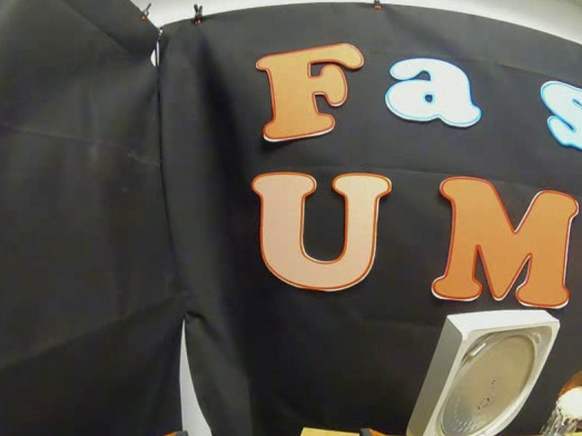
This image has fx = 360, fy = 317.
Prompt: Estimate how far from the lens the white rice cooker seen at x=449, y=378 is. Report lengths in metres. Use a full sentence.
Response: From the lens, the white rice cooker seen at x=449, y=378 is about 0.351 m away.

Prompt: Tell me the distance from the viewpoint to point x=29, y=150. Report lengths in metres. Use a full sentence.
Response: Point x=29, y=150 appears at a camera distance of 0.478 m.

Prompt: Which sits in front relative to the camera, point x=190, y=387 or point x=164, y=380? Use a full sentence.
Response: The nearer to the camera, of point x=190, y=387 and point x=164, y=380, is point x=164, y=380.

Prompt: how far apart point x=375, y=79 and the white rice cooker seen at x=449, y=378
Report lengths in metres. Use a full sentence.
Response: The vector from point x=375, y=79 to the white rice cooker seen at x=449, y=378 has a length of 0.797 m.

